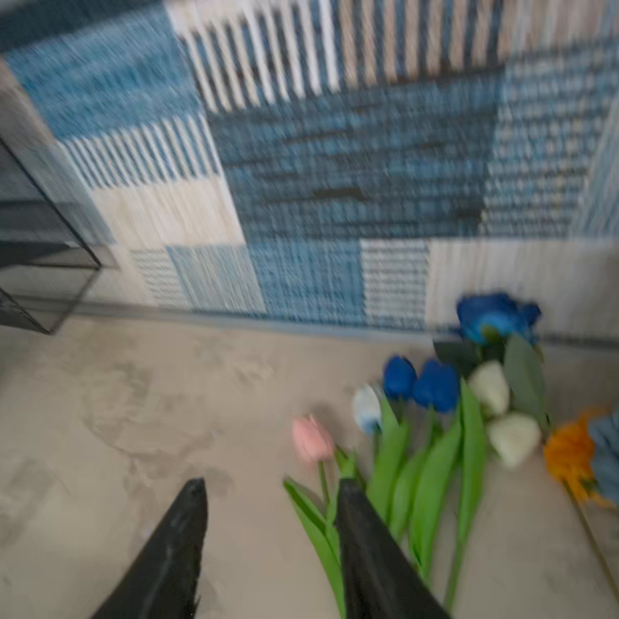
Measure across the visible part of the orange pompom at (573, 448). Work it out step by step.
Actual span ≈ 6.0 cm
Edge pixels: (571, 420), (578, 502)
Span in the image = sqrt((578 - 571)^2 + (502 - 420)^2) = 82 px
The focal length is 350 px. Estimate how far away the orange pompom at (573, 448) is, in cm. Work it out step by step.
Depth = focal length * actual span / span in the image = 350 * 6.0 / 82 = 25.6 cm
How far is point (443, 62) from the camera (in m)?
0.254
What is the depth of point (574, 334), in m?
0.362
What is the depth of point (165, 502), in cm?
34.6
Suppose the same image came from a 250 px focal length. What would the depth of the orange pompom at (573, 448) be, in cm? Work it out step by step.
Depth = focal length * actual span / span in the image = 250 * 6.0 / 82 = 18.3 cm
